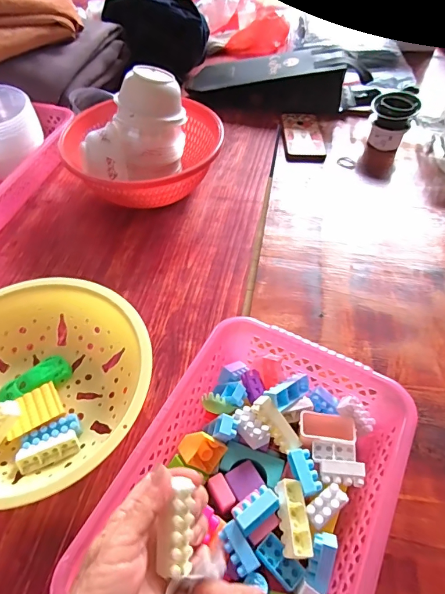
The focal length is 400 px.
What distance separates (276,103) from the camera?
33.31 inches

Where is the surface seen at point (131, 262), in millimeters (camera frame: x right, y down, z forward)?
(-137, -52, 604)

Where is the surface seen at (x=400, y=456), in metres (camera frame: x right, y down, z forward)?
(0.160, 0.143, 0.358)

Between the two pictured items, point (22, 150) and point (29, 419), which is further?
point (22, 150)

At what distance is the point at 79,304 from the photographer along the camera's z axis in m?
0.51

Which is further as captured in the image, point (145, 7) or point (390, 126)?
point (145, 7)

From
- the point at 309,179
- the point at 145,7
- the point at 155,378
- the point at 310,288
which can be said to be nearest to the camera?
the point at 155,378

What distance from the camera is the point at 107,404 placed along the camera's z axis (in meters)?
0.47

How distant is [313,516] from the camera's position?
0.35m

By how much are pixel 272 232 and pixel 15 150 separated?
44.5 centimetres

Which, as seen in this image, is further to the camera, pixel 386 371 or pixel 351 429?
pixel 386 371

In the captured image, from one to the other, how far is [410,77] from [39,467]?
1069 millimetres

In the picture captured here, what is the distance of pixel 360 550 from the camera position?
0.32 metres

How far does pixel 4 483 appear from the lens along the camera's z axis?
398 millimetres

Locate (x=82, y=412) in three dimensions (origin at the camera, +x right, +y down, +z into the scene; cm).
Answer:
(-16.2, 13.4, 46.3)

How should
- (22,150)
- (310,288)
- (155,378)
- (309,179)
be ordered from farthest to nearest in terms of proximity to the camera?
(309,179)
(22,150)
(310,288)
(155,378)

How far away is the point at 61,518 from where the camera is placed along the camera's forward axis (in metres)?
0.40

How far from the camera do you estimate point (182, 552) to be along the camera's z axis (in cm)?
27.1

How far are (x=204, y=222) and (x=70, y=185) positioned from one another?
267 millimetres

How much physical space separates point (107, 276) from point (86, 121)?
29.0 centimetres

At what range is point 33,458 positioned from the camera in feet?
1.36

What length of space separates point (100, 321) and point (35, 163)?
32.9 cm

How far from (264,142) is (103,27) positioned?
0.41 meters
